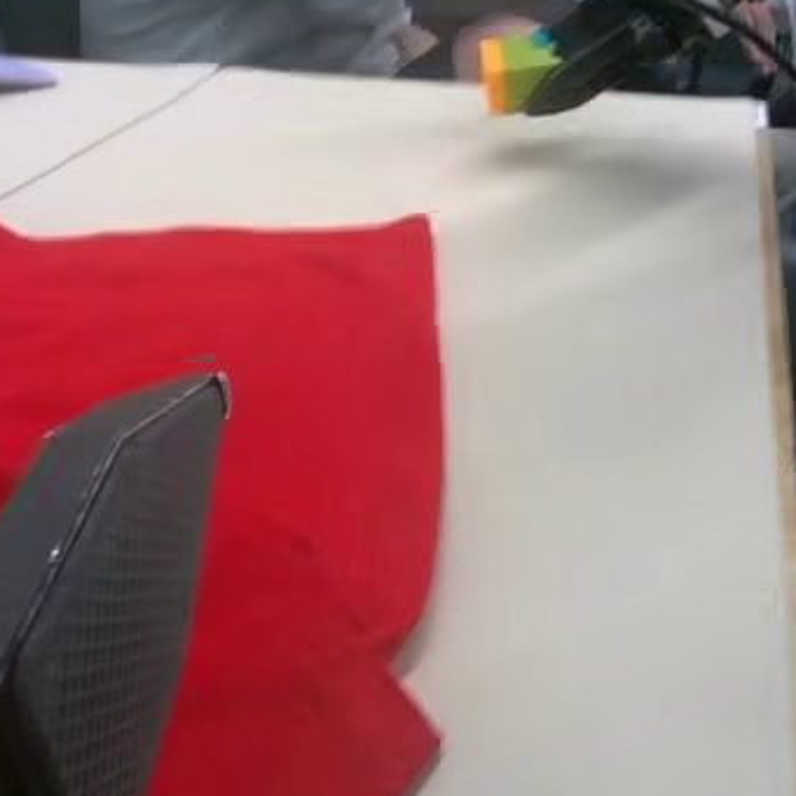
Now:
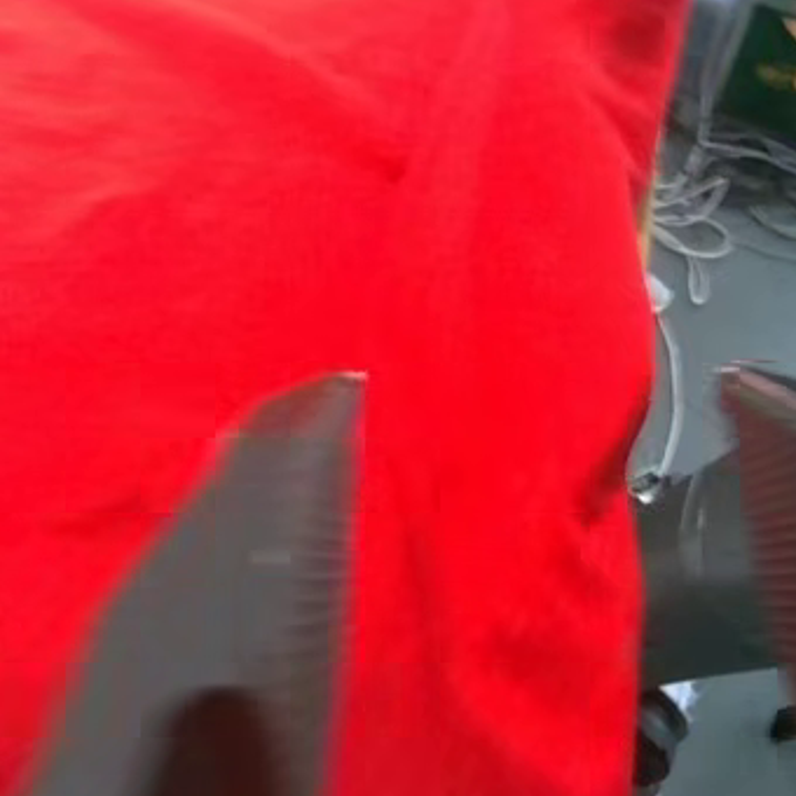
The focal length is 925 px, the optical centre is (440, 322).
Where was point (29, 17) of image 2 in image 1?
hidden
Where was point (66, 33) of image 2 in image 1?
hidden
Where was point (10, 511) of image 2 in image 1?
out of view
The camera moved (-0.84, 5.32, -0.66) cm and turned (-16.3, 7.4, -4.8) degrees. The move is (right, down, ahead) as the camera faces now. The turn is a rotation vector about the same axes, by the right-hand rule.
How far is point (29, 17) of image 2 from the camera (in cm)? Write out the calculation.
Same point in image 1: hidden, so can't triangulate
Depth by eye: about 24.0 cm
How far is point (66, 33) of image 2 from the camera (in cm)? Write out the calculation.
Same point in image 1: hidden, so can't triangulate
Depth by eye: about 23.7 cm
